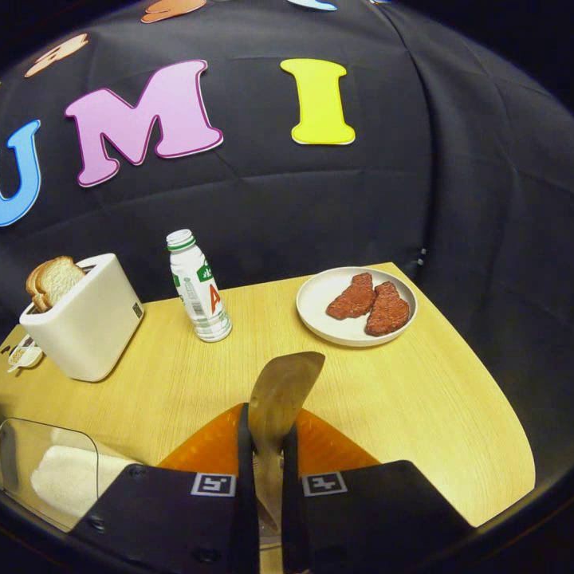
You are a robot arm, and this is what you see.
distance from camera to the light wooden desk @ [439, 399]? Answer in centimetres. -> 23.5 centimetres
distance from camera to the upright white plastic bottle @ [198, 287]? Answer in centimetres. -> 35.9 centimetres
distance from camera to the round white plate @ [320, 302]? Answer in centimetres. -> 44.1 centimetres
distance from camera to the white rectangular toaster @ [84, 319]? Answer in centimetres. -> 33.0 centimetres
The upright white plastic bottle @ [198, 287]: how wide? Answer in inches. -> 2.3 inches
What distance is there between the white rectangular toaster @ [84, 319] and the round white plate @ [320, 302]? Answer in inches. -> 15.8 inches
